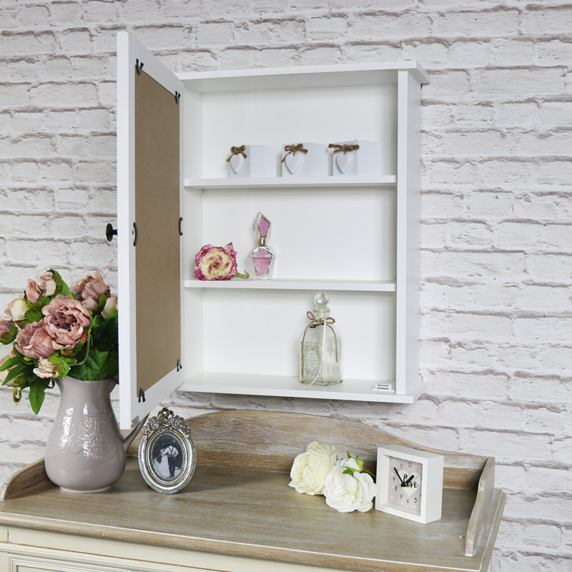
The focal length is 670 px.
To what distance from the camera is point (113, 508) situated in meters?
1.48

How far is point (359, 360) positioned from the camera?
1.84m

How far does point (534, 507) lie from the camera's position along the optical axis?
1.76 metres

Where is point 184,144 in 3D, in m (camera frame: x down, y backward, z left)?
(-0.38, -1.77, 0.27)

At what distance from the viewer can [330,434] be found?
1.71 meters

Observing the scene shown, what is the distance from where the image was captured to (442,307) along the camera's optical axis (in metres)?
1.80

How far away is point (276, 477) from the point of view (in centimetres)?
171

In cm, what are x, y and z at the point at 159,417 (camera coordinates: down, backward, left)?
(32, -160, 30)

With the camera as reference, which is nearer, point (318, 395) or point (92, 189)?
point (318, 395)

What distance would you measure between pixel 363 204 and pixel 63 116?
0.96 m

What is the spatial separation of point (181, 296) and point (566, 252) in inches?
39.5

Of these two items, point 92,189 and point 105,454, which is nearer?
point 105,454

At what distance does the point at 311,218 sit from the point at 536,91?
0.67 m

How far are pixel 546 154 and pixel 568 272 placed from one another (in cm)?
31

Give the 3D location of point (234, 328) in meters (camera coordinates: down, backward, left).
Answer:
(0.12, -1.93, 0.15)

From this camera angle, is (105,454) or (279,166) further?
(279,166)

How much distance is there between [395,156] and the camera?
178 cm

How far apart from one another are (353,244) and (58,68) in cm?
105

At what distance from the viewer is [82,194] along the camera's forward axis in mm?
2039

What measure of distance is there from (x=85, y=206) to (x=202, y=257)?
495 millimetres

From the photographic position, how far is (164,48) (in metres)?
1.96
